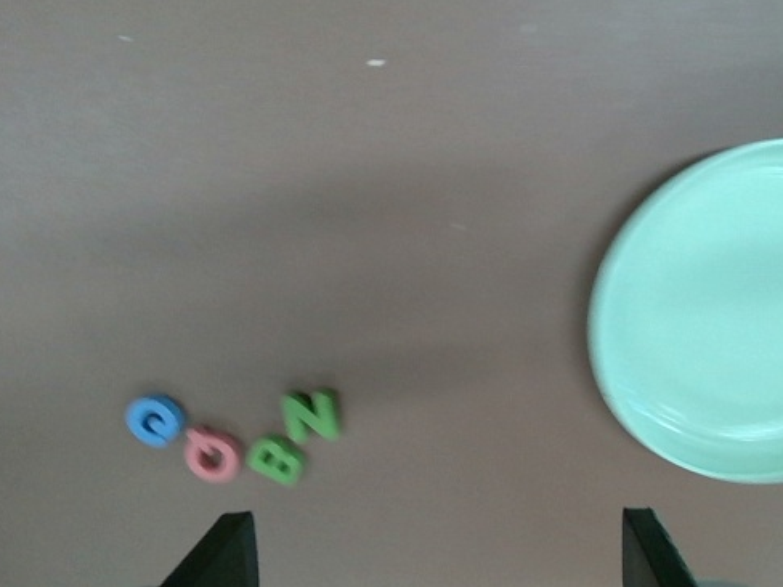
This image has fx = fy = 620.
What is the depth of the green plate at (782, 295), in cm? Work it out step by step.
True span ≈ 19.6 cm
Edge pixels: (779, 140), (779, 480)
Span in pixels = 480 - 140 = 340 px
Depth = focal length · true span / span in pixels = 620 · 19.6 / 340 = 35.7 cm
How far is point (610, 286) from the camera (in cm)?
33.4
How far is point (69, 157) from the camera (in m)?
0.35
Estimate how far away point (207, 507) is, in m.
0.41
